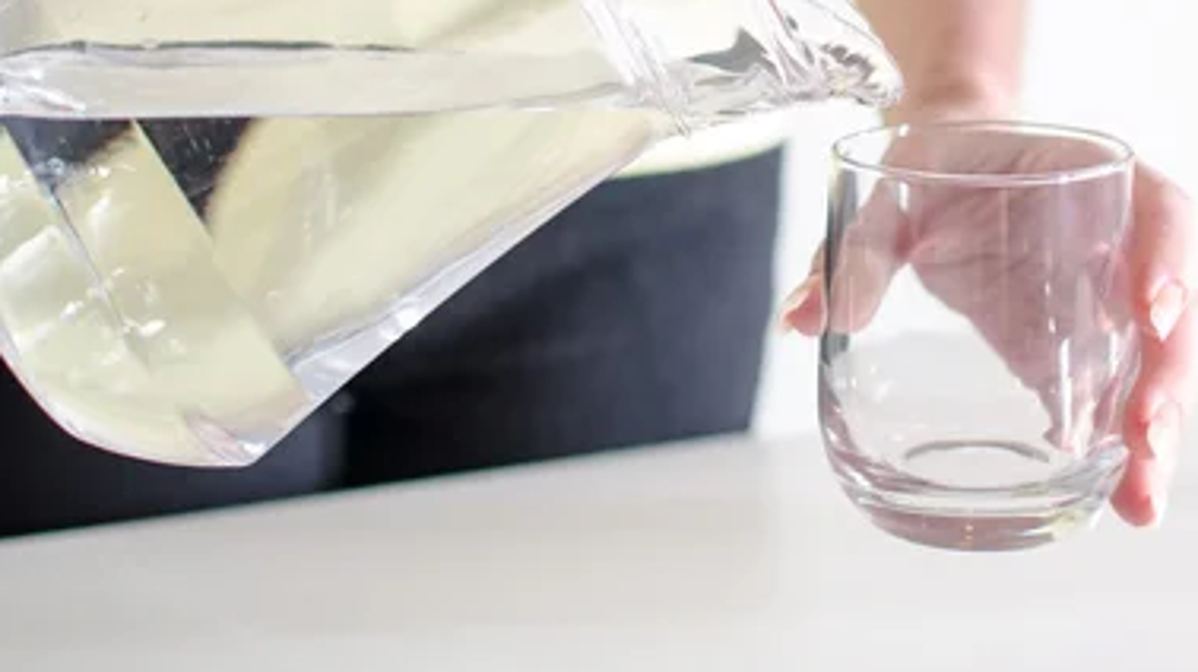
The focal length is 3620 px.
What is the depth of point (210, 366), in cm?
80.2
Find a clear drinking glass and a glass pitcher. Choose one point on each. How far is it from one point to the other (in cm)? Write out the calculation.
Clear drinking glass: pixel (977, 331), depth ≈ 84.9 cm
Glass pitcher: pixel (350, 93), depth ≈ 78.3 cm
Offset in the image plane ≈ 15.1 cm
Depth offset = 84.9 - 78.3 = 6.6 cm
Straight-line distance = √(offset in the image plane² + depth offset²) = √(15.1² + 6.6²) = 16.5 cm
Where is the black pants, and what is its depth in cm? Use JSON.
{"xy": [413, 413], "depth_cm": 114.7}
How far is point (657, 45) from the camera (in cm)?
77.1
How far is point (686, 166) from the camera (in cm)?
119.9
